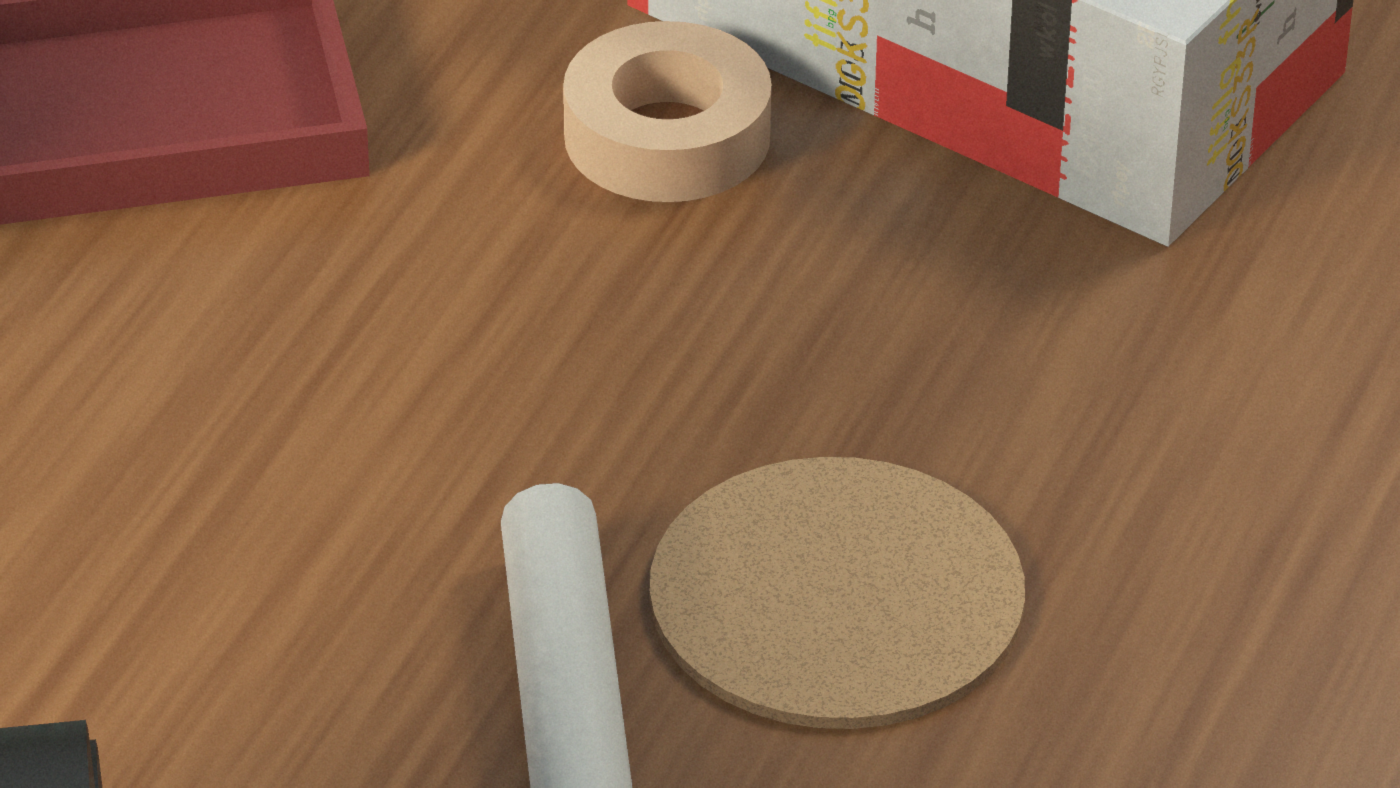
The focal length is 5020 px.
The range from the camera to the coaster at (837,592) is 4.3 feet.
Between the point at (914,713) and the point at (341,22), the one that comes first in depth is the point at (914,713).
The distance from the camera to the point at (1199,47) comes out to 4.5 feet.
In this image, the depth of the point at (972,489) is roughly 4.4 feet.
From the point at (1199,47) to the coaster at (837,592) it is 0.6 feet.
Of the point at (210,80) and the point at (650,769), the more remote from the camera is the point at (210,80).
